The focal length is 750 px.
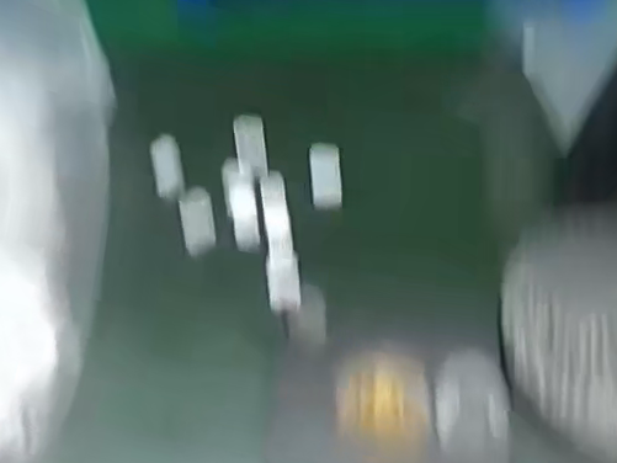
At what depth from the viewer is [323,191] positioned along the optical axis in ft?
1.386

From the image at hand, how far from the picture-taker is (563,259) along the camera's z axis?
1.265 feet

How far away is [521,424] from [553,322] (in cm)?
5.4

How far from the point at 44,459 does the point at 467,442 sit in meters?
0.195

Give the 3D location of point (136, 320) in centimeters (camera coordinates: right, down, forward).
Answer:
(-9.0, 4.6, 38.9)

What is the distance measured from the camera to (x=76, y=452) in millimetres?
357

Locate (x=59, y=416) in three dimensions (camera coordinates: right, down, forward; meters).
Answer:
(-0.120, 0.090, 0.362)

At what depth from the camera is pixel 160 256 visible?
401 mm

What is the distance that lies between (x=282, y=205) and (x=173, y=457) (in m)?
0.141

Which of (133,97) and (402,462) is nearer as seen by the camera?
(402,462)

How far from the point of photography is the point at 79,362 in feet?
1.229

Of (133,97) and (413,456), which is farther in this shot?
(133,97)

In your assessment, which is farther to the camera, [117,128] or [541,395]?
[117,128]

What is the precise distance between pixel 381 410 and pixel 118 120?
215mm

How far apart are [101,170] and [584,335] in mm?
265

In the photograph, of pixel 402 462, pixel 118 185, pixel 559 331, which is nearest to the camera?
pixel 402 462

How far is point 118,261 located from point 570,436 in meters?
0.237

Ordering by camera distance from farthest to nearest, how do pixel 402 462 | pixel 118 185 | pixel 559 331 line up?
1. pixel 118 185
2. pixel 559 331
3. pixel 402 462

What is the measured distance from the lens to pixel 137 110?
42.1cm

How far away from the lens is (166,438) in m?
0.368

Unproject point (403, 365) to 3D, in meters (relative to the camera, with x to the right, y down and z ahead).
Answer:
(0.042, 0.059, 0.337)

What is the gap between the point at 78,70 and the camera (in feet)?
1.391

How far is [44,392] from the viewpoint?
1.189 feet
